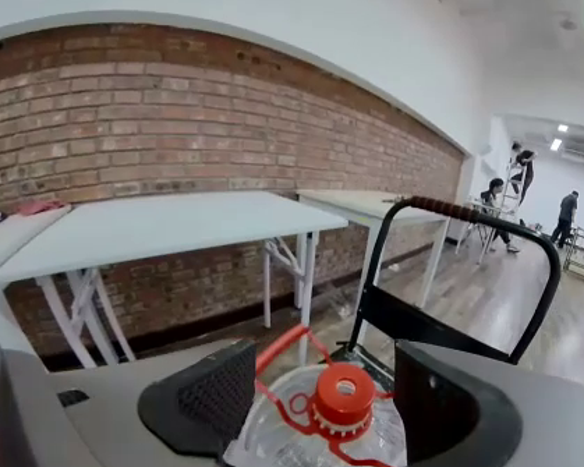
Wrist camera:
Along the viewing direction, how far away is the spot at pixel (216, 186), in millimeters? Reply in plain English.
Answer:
Looking through the camera, the spot at pixel (216, 186) is about 927 mm away.
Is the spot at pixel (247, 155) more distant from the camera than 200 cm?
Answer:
no
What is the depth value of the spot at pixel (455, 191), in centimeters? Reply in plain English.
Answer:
The spot at pixel (455, 191) lies at roughly 246.7 cm from the camera.
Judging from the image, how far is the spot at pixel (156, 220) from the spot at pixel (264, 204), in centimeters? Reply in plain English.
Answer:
A straight line from the spot at pixel (156, 220) to the spot at pixel (264, 204) would be 34.8 cm long.
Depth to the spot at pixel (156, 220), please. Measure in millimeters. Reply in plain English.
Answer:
The range from the camera to the spot at pixel (156, 220) is 487 mm.
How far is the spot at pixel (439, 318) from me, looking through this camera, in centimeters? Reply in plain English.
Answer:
The range from the camera to the spot at pixel (439, 318) is 120.5 cm.
